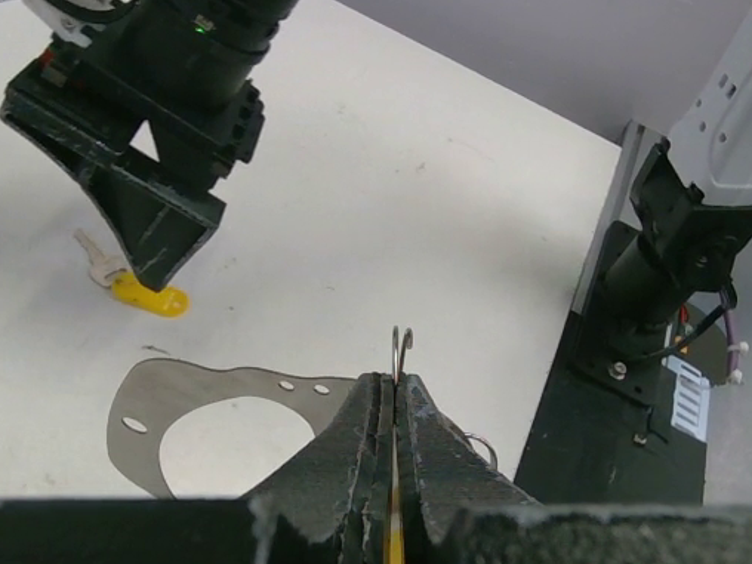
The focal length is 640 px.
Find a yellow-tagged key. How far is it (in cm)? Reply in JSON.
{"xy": [165, 308], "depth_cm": 40.7}
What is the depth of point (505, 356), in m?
0.47
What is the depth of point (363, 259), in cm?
48.7
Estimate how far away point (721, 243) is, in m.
0.43
